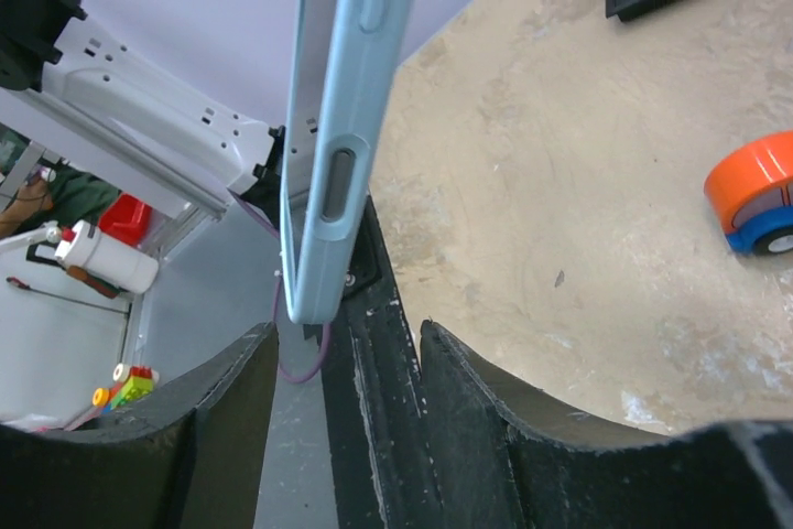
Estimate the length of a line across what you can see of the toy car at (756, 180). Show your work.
Real size ≈ 6.6 cm
Endpoints: (756, 140), (756, 252)
Size in the image = 252 − 140 = 112 px
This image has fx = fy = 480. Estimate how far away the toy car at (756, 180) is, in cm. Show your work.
Distance = focal length × real size / size in the image = 480 × 6.6 / 112 = 28.3 cm
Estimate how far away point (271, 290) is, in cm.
63.7
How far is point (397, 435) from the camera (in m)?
0.408
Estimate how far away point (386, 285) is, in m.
0.501
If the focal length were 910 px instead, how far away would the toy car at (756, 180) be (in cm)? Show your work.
Distance = focal length × real size / size in the image = 910 × 6.6 / 112 = 53.6 cm
